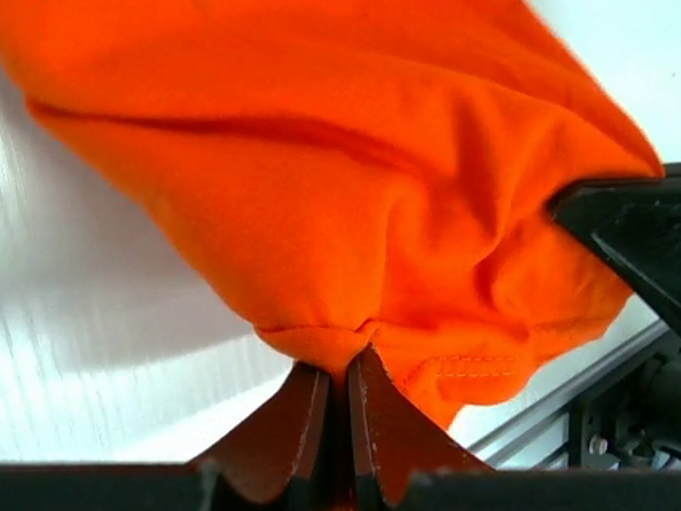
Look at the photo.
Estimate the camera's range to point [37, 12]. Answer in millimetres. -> about 160 mm
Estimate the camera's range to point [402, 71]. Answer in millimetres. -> about 180 mm
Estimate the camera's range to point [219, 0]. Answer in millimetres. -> about 178 mm
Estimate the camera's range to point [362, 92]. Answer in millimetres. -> about 174 mm
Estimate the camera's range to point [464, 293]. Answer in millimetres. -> about 187 mm
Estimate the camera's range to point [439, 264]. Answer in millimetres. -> about 181 mm
